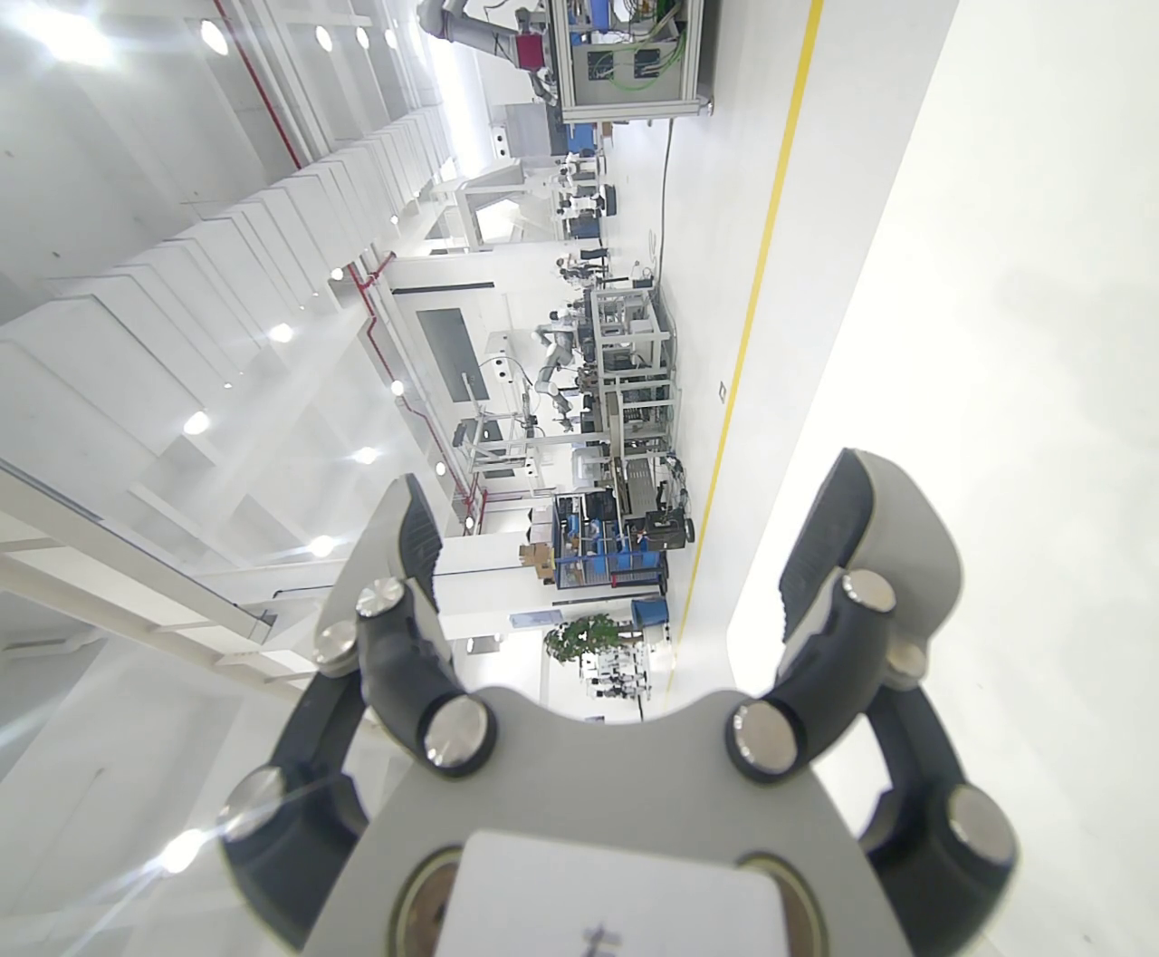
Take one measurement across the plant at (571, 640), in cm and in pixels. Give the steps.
True size ≈ 111.1 cm
Edge pixels: (546, 649), (618, 625)
Size in the image = √((618 − 546)² + (649 − 625)²) = 76 px
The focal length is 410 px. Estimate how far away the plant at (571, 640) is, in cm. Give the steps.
Distance = focal length × true size / size in the image = 410 × 111.1 / 76 = 599.4 cm
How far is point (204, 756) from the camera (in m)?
4.207
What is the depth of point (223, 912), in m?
3.761
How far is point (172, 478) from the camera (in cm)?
394.9
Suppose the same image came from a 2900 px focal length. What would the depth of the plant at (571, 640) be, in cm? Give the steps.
Distance = focal length × true size / size in the image = 2900 × 111.1 / 76 = 4239.3 cm
